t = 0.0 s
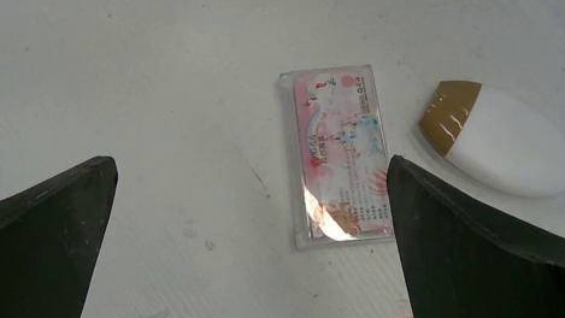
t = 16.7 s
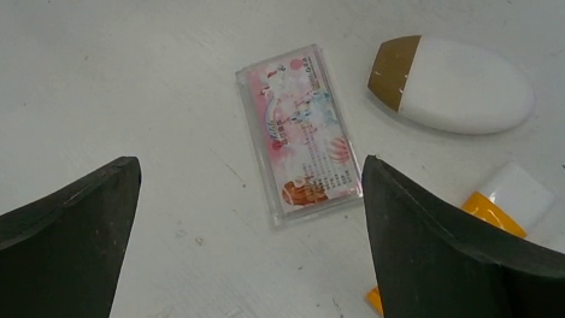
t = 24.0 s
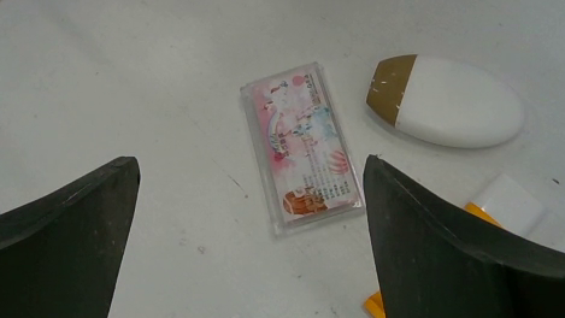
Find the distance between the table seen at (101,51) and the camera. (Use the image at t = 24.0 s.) 42.8 centimetres
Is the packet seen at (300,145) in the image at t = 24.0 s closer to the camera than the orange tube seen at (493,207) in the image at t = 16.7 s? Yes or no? no
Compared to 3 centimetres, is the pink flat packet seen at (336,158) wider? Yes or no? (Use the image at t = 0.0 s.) yes
